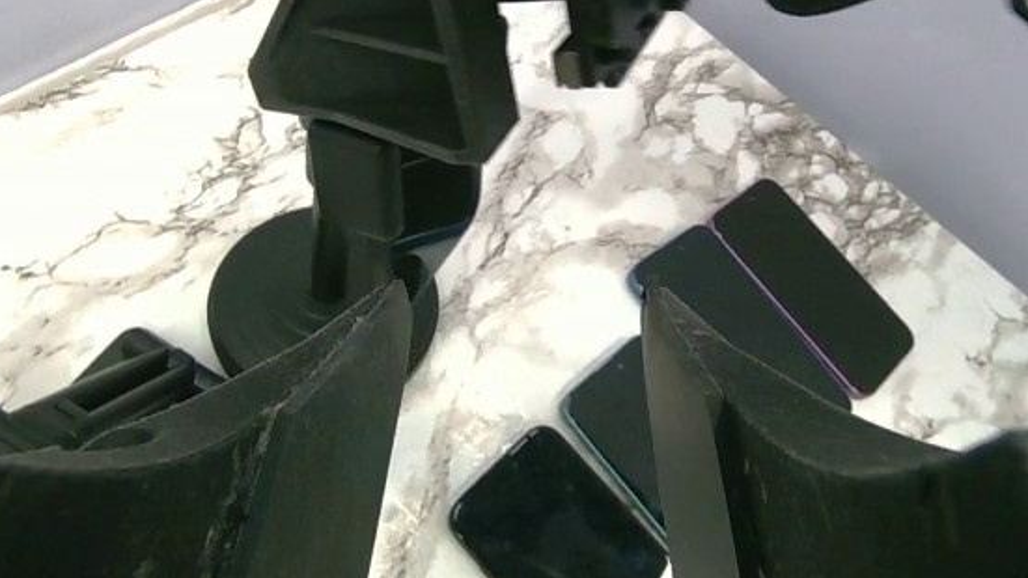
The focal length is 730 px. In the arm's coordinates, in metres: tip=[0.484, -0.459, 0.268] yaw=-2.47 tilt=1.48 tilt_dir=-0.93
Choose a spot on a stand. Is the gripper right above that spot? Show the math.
Stand: pixel (387, 200)
Spot straight below the gripper: (394, 531)
Offset right in the picture: about -0.030 m
Offset up in the picture: about 0.047 m
Picture right, in the arm's axes = (cos(yaw), sin(yaw)) = (cos(-2.47), sin(-2.47)) = (-0.783, -0.622)
Picture up, in the arm's axes = (-sin(yaw), cos(yaw)) = (0.622, -0.783)
Move = offset right * picture right + offset up * picture up = -0.030 * (-0.783, -0.622) + 0.047 * (0.622, -0.783) = (0.053, -0.018) m
Goal = tip + move = (0.484, -0.459) + (0.053, -0.018) = (0.537, -0.477) m
Length of the move = sqrt(0.053^2 + (-0.018)^2) = 0.056 m
Lined up (within 0.02 m)? 0.056 >= 0.02, so no
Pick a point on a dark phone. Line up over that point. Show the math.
Dark phone: pixel (543, 526)
Spot straight below the gripper: (394, 531)
Offset right in the picture: about 0.069 m
Offset up in the picture: about 0.004 m
Picture right, in the arm's axes = (cos(yaw), sin(yaw)) = (cos(-2.47), sin(-2.47)) = (-0.783, -0.622)
Picture up, in the arm's axes = (-sin(yaw), cos(yaw)) = (0.622, -0.783)
Move = offset right * picture right + offset up * picture up = 0.069 * (-0.783, -0.622) + 0.004 * (0.622, -0.783) = (-0.052, -0.046) m
Goal = tip + move = (0.484, -0.459) + (-0.052, -0.046) = (0.432, -0.505) m
Length of the move = sqrt((-0.052)^2 + (-0.046)^2) = 0.069 m
Lined up before moving (within 0.02 m)? 0.069 >= 0.02, so no
